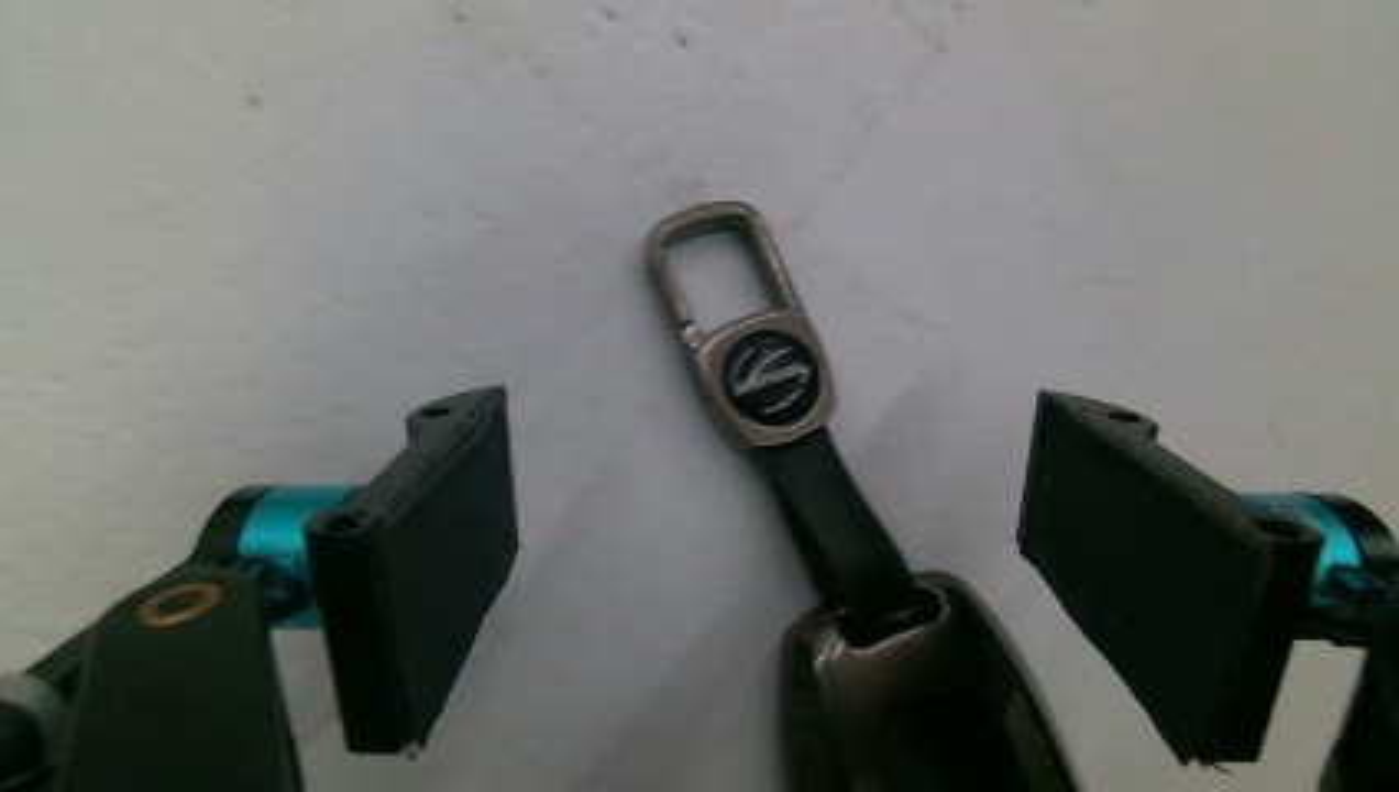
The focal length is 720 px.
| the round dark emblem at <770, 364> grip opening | 15 millimetres |
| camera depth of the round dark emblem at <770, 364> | 115 millimetres |
